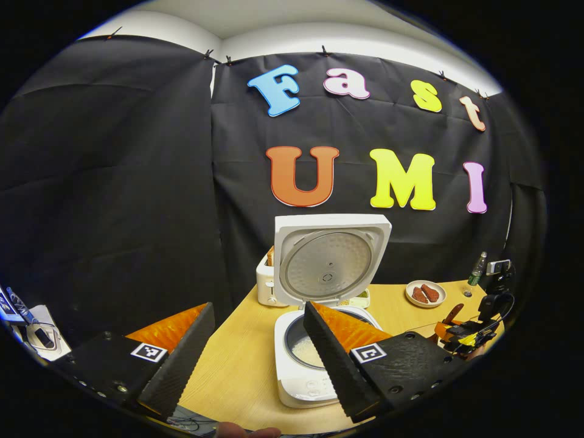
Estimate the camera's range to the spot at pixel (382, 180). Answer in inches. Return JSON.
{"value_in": 30.2}
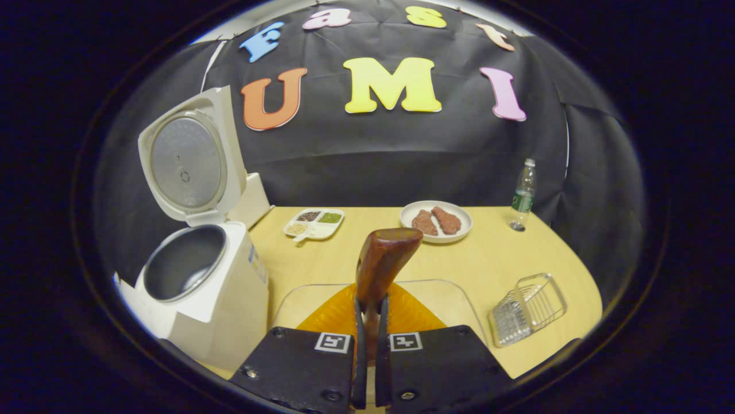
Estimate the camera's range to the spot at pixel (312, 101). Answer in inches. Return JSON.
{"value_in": 21.6}
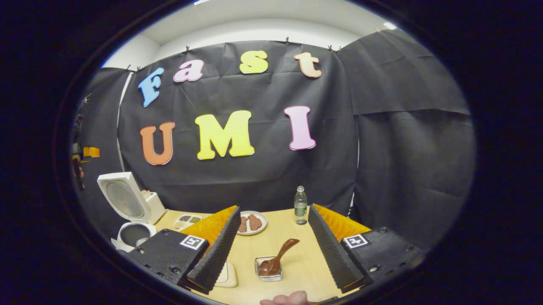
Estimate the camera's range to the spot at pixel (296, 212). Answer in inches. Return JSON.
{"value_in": 22.3}
